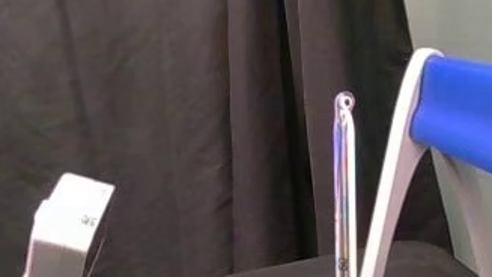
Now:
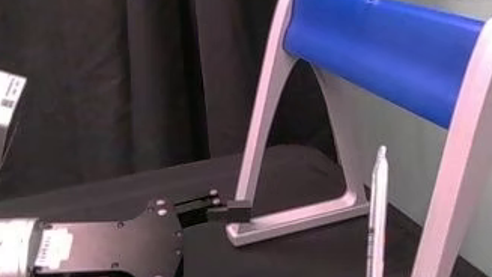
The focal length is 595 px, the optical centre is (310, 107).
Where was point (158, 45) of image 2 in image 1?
[262, 130]
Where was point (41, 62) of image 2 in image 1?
[143, 147]
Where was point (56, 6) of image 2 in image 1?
[160, 91]
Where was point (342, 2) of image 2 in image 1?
[489, 81]
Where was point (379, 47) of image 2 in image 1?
out of view
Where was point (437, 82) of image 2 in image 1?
out of view
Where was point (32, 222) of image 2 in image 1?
out of view
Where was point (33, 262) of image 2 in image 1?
out of view
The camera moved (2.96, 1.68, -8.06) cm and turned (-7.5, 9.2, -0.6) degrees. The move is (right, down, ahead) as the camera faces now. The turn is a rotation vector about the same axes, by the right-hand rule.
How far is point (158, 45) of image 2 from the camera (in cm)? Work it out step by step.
In image 1: (262, 130)
Lens distortion: small
With the camera's turn undone = (262, 130) rotated by (7.5, -9.2, 0.6) degrees = (163, 50)
Disparity in x = 163 - 158 = 5 px, too small to triangulate
Depth by eye ≈ 105.5 cm
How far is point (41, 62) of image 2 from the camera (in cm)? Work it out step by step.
In image 1: (143, 147)
Lens distortion: small
With the camera's turn undone = (143, 147) rotated by (7.5, -9.2, 0.6) degrees = (34, 67)
Disparity in x = 34 - 41 = -7 px, too small to triangulate
Depth by eye ≈ 118.9 cm
